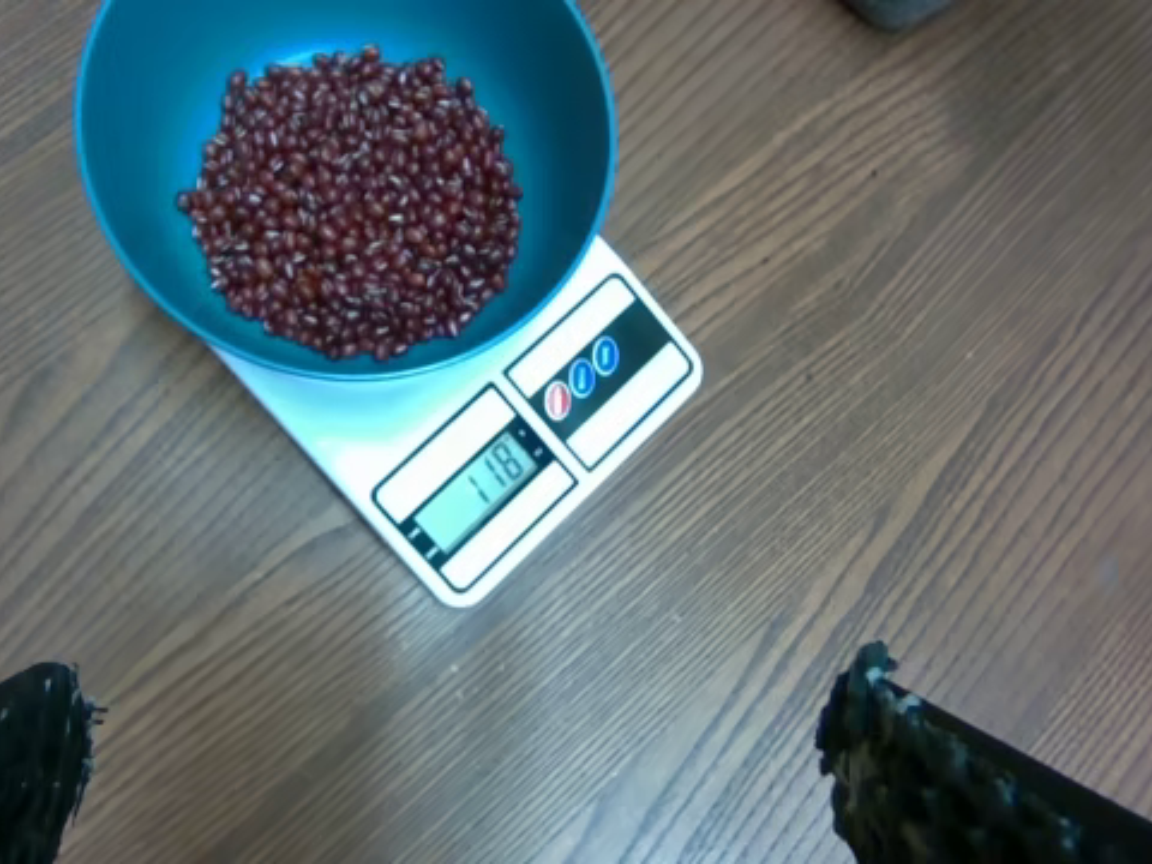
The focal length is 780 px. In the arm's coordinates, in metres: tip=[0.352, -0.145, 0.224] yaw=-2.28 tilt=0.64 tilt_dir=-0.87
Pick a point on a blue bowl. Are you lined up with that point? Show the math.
Blue bowl: at (169, 46)
Spot straight below the gripper: (398, 612)
Offset right in the image: about -0.086 m
Offset up in the image: about 0.192 m
Image right, in the arm's axes = (cos(yaw), sin(yaw)) = (cos(-2.28), sin(-2.28)) = (-0.651, -0.759)
Image up, in the arm's axes = (-sin(yaw), cos(yaw)) = (0.759, -0.651)
Move = offset right * image right + offset up * image up = -0.086 * (-0.651, -0.759) + 0.192 * (0.759, -0.651) = (0.202, -0.060) m
Goal = tip + move = (0.352, -0.145) + (0.202, -0.060) = (0.554, -0.205) m
Length of the move = sqrt(0.202^2 + (-0.060)^2) = 0.211 m
Lined up (within 0.02 m)? 0.211 >= 0.02, so no
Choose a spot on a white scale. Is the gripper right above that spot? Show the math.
White scale: at (469, 452)
Spot straight below the gripper: (398, 612)
Offset right in the image: about 0.026 m
Offset up in the image: about 0.065 m
Image right, in the arm's axes = (cos(yaw), sin(yaw)) = (cos(-2.28), sin(-2.28)) = (-0.651, -0.759)
Image up, in the arm's axes = (-sin(yaw), cos(yaw)) = (0.759, -0.651)
Move = offset right * image right + offset up * image up = 0.026 * (-0.651, -0.759) + 0.065 * (0.759, -0.651) = (0.032, -0.062) m
Goal = tip + move = (0.352, -0.145) + (0.032, -0.062) = (0.384, -0.207) m
Length of the move = sqrt(0.032^2 + (-0.062)^2) = 0.070 m
Lined up (within 0.02 m)? 0.070 >= 0.02, so no
